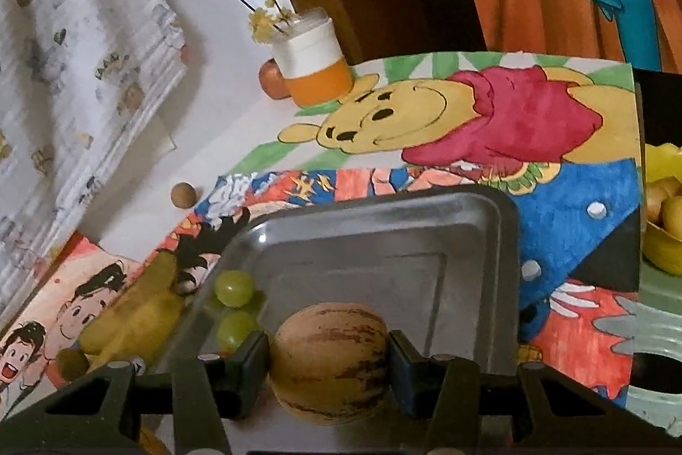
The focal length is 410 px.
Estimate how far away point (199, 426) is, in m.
0.064
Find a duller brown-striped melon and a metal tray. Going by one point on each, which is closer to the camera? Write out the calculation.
Duller brown-striped melon: at (329, 364), depth ≈ 12.4 cm
Metal tray: at (476, 220), depth ≈ 22.2 cm
Compare the depths: 12.4 < 22.2
Answer: duller brown-striped melon
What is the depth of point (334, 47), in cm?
43.1
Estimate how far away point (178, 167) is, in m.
0.486
